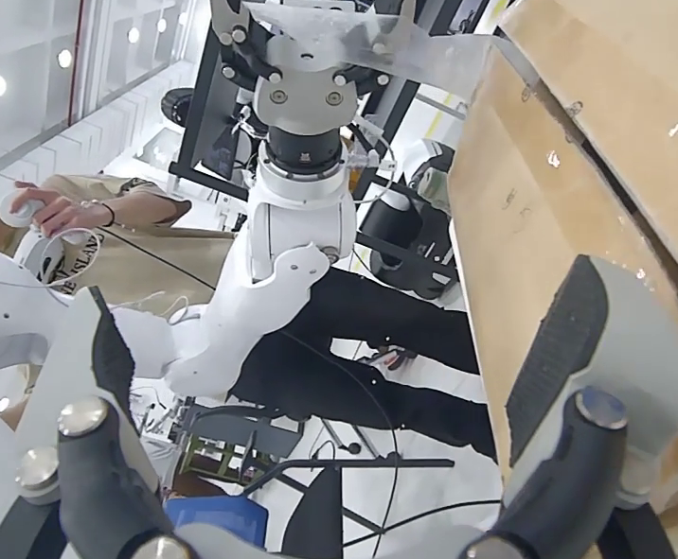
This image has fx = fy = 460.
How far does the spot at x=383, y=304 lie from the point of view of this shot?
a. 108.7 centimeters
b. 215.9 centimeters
a
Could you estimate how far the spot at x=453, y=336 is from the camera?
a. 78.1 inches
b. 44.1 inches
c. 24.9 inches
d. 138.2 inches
b
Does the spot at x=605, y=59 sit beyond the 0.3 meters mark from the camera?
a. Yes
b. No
b
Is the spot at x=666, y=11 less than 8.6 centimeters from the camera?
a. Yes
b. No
b
